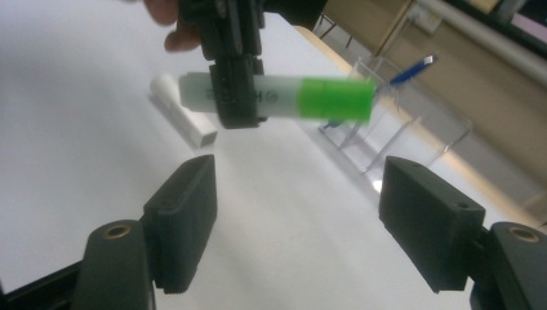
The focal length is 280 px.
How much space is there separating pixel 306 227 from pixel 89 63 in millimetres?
282

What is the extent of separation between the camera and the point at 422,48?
1.433m

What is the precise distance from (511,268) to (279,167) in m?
0.243

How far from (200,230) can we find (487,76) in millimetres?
1638

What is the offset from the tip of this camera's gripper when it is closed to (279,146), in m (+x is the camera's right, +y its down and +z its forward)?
(-0.002, -0.016, 0.203)

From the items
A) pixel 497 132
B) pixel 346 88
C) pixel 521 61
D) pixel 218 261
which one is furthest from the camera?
pixel 497 132

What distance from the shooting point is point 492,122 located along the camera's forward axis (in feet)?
4.413

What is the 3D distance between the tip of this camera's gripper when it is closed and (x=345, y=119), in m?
0.074

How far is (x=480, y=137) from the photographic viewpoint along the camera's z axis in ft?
4.578

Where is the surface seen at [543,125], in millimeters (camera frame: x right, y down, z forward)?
(1195, -128, 1231)

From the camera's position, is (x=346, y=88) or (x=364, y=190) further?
(x=364, y=190)

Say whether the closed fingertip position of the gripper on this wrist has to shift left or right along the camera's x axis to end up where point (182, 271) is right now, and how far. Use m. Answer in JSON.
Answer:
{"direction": "left", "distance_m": 0.031}

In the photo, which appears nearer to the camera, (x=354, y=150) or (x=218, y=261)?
(x=218, y=261)

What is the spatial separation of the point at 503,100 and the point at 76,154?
5.396 ft

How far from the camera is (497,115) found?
4.345ft

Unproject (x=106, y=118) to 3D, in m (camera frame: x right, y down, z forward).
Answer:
(-0.153, -0.034, 0.256)

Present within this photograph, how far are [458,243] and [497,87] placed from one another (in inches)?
63.42

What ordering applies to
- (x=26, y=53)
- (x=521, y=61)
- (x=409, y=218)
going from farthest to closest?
(x=521, y=61) → (x=26, y=53) → (x=409, y=218)

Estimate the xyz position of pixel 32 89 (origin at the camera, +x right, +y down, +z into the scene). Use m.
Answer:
(-0.215, -0.058, 0.249)

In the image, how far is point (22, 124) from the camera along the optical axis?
0.223 meters

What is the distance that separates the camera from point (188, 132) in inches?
10.69

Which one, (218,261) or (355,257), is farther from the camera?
(355,257)

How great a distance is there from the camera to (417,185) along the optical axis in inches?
3.15

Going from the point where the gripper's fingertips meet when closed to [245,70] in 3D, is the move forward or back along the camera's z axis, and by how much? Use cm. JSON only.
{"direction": "forward", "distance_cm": 4.2}

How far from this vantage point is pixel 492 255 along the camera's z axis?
0.061 m

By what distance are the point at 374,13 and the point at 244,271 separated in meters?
1.688

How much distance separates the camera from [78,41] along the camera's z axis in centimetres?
31.4
